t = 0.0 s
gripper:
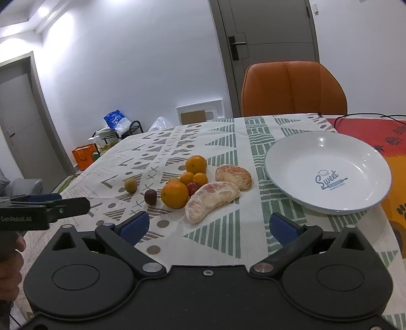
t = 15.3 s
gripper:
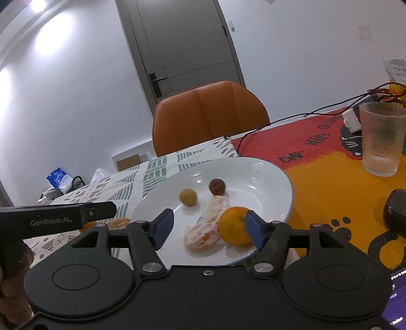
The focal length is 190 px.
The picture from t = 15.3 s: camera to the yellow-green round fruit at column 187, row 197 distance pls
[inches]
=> It's 10.7 inches away.
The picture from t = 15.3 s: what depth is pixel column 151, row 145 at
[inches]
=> Depth: 66.3 inches.
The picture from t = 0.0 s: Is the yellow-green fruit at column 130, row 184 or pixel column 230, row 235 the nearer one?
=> It's pixel column 230, row 235.
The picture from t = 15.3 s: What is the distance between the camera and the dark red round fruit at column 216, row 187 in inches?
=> I'd say 10.6 inches.
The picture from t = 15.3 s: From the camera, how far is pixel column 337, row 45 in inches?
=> Around 17.9 inches.
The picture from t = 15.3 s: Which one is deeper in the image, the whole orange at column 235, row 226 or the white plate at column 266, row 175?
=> Probably the white plate.
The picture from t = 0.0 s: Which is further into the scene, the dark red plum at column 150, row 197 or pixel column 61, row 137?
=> Pixel column 61, row 137.
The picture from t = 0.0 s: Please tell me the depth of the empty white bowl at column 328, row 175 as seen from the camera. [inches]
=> I'd estimate 10.1 inches.
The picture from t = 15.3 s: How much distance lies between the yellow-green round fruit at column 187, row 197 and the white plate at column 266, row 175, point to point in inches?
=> That's roughly 4.5 inches.
